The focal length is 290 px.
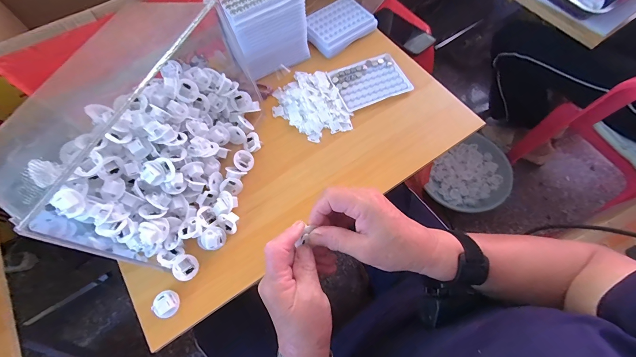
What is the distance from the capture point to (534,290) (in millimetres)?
302

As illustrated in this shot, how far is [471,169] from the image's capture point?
0.983 metres

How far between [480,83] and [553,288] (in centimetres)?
120.7

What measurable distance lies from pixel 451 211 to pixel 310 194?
2.165 ft

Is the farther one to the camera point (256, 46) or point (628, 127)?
point (628, 127)

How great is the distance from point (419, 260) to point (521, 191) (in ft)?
3.091

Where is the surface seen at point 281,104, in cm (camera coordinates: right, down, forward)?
(-6.4, -13.0, 50.3)

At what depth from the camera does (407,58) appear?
0.548 metres

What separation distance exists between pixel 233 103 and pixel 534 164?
3.448ft

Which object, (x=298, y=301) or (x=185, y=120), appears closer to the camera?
(x=298, y=301)

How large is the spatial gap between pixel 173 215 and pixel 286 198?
0.163 metres

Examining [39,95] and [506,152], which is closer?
[39,95]

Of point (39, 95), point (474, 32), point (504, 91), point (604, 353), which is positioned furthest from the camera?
point (474, 32)

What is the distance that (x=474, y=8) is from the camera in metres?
1.140

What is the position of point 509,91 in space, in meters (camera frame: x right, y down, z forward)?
(0.581, -0.264, 0.872)

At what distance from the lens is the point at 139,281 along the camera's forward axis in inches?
15.42

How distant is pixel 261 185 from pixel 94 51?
0.278m

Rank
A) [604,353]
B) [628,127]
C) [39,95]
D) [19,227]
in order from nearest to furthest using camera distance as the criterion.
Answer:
[604,353]
[19,227]
[39,95]
[628,127]

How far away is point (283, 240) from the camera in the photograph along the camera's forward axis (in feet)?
0.905

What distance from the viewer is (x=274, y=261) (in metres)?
0.266

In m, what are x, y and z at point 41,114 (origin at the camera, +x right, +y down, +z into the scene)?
(-0.325, -0.076, 0.339)

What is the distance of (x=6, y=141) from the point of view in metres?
0.312

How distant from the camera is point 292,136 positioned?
18.86 inches
